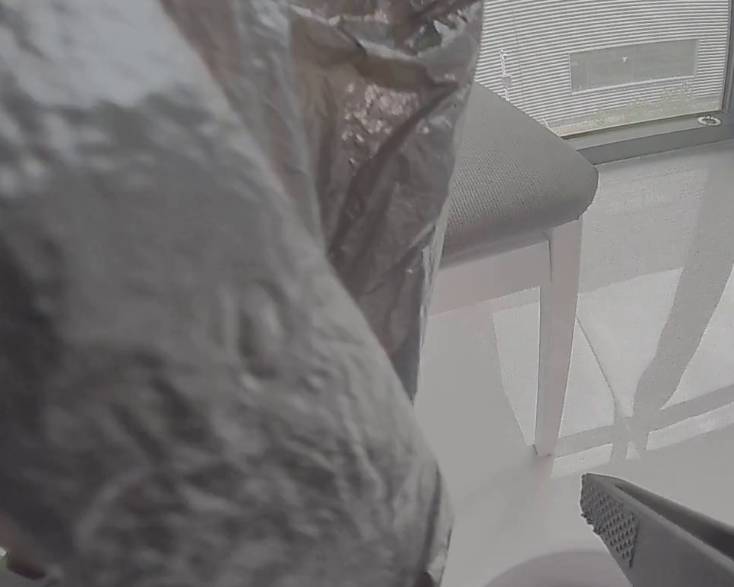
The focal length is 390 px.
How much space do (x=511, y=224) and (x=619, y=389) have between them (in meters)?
0.479

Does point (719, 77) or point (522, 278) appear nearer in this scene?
point (522, 278)

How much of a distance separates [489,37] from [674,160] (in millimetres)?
615

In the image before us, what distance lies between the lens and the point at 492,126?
295 mm

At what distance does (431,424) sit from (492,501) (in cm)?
15.7

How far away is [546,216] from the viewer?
8.78 inches

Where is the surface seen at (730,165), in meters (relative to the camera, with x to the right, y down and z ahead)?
(0.993, -0.352, 0.799)

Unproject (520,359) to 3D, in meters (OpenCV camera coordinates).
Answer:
(0.262, 0.113, 0.642)

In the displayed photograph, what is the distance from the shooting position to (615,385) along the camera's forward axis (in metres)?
0.547

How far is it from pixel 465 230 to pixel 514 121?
0.429 feet

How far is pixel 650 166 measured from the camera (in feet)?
2.924

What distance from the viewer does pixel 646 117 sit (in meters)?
0.929

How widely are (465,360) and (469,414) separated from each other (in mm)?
105

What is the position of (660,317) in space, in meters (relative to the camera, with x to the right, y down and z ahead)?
(0.522, 0.045, 0.598)

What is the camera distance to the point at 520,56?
2.791ft

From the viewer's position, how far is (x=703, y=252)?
2.142 ft

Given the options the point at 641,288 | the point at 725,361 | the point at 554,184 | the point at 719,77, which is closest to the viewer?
the point at 554,184

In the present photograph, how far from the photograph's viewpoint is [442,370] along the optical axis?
67.6 cm

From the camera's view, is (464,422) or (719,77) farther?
(719,77)

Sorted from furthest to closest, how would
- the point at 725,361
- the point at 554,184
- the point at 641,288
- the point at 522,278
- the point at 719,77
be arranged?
the point at 719,77, the point at 641,288, the point at 725,361, the point at 522,278, the point at 554,184

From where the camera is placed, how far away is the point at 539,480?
49.3 centimetres

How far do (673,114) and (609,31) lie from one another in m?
0.346

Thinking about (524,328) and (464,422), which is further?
(524,328)
